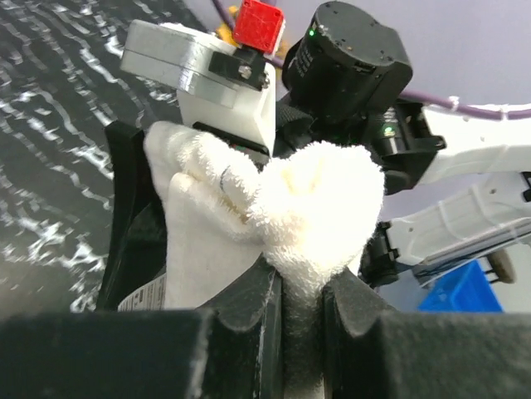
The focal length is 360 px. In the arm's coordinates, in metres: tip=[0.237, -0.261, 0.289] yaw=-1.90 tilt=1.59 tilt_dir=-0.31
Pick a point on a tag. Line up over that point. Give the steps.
Tag: pixel (145, 299)
Where the gripper would land: (63, 375)
Error right in the picture ≈ -0.011 m, after correcting for the viewing angle (in raw pixels, the point is right of the landing spot)
Error up in the picture ≈ 0.014 m
Picture right, in the arm's axes = (cos(yaw), sin(yaw)) = (cos(-1.90), sin(-1.90)) = (-0.323, -0.946)
Picture up, in the arm's axes = (-sin(yaw), cos(yaw)) = (0.946, -0.323)
Move = error right × picture right + error up × picture up = -0.011 × (-0.323, -0.946) + 0.014 × (0.946, -0.323) = (0.017, 0.006) m
Target = tip + move = (0.237, -0.261) + (0.017, 0.006) = (0.254, -0.255) m
Length of the move = √(0.017² + 0.006²) = 0.018 m
Lined up to begin with (within 0.02 m)? 0.018 < 0.02, so yes
